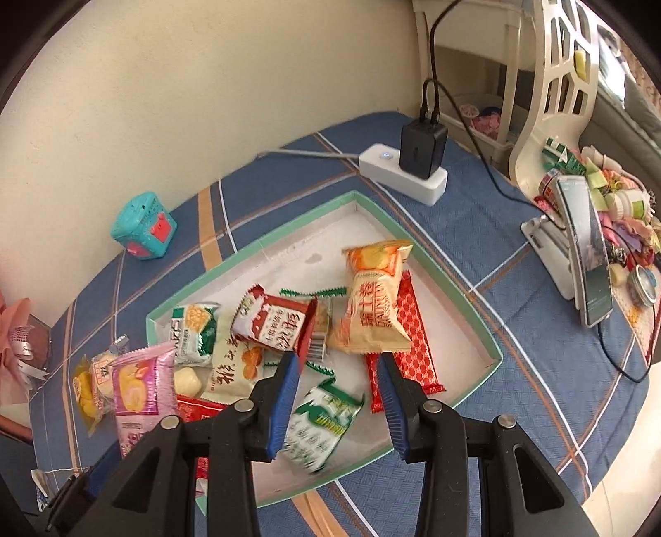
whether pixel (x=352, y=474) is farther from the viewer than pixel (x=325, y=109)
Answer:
no
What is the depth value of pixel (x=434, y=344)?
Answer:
206mm
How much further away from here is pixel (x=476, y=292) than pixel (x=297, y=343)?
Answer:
44mm
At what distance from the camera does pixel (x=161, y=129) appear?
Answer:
271mm
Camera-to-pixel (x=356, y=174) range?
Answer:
330mm
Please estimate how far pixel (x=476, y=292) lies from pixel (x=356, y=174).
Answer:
225mm
